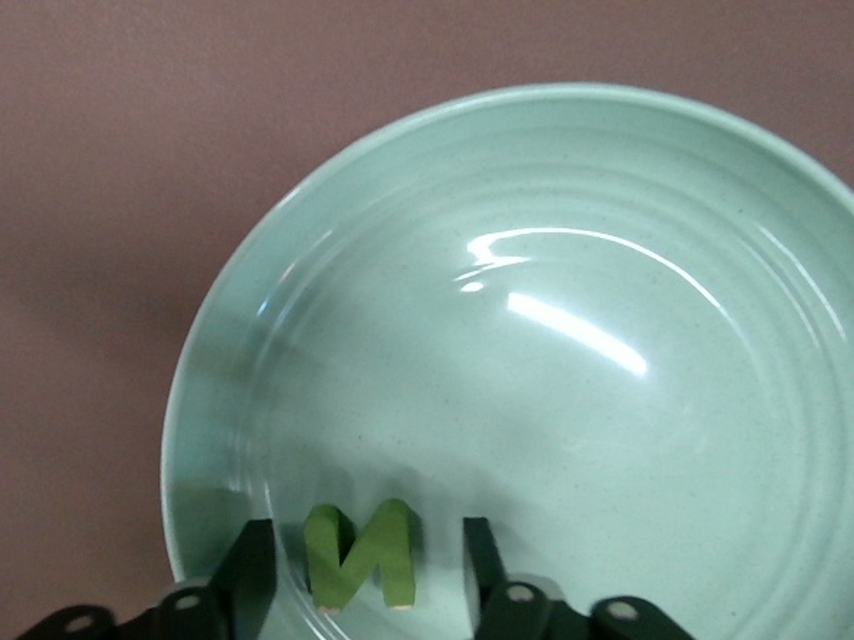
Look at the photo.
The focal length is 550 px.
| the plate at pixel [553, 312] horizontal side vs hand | Right |
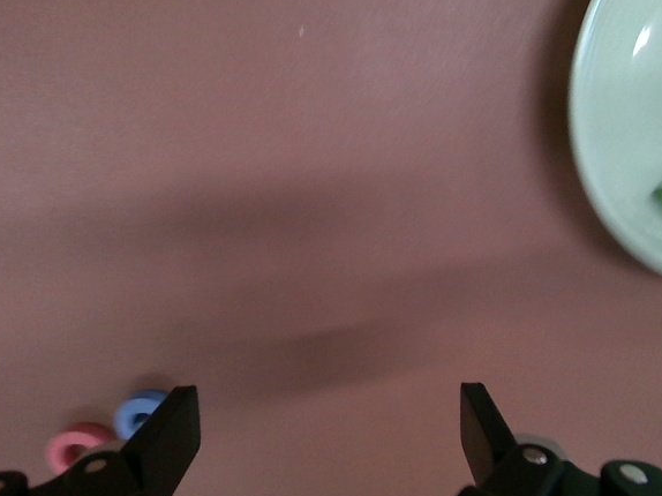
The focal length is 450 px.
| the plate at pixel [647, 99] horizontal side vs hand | Right |
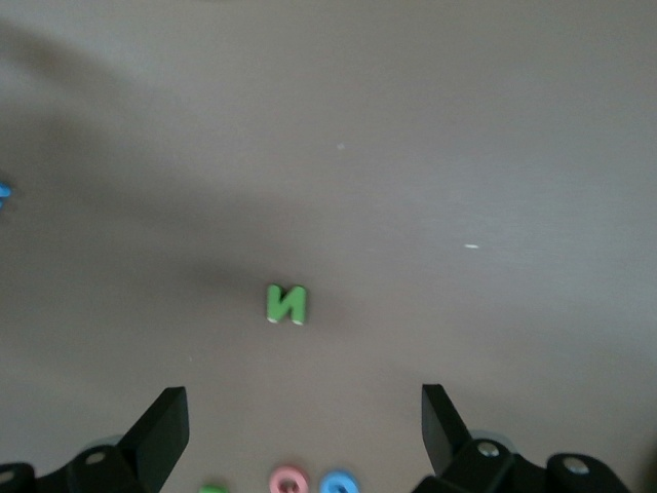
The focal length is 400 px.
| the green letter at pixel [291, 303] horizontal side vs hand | Left |
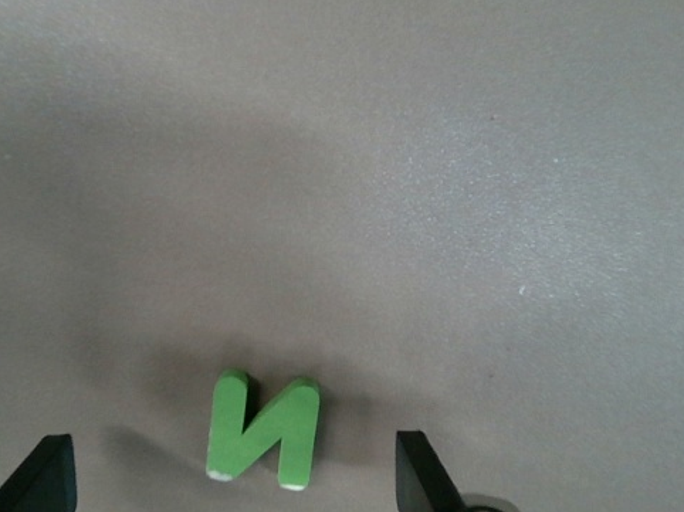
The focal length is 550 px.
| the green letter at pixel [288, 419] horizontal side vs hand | Right |
